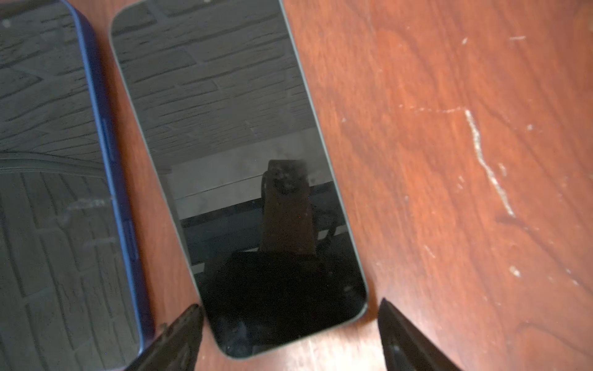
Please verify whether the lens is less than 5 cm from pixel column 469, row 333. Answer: No.
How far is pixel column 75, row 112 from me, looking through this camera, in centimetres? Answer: About 9.4 cm.
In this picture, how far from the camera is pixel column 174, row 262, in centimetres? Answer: About 10.1 cm.
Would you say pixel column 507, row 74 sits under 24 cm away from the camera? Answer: Yes.
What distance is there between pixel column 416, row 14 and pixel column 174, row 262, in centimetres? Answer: About 16.6 cm.
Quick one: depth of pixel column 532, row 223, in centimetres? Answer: About 10.5 cm.
